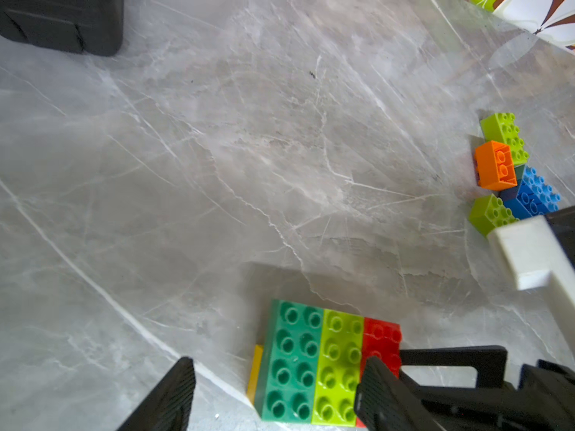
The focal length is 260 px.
1. Sorting objects by depth in ascending order, with depth measured from the camera, which comes first, the orange lego brick at (495, 169) or the lime brick at (342, 336)? Return JSON.
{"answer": "the lime brick"}
2. If the lime brick at (342, 336) were perfectly sharp in this shot, would any blur on the orange lego brick at (495, 169) come from it being in front of the focus or behind the focus? Return JSON.
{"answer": "behind the focus"}
3. In a top-bottom mirrored copy of this photo, which side shows the orange lego brick at (495, 169), right or left? Return JSON.
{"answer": "right"}
4. Which way, left or right in the camera's view, would the lime brick at (342, 336) move if kicked on the side turned toward the orange lego brick at (495, 169)? Return JSON.
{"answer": "left"}
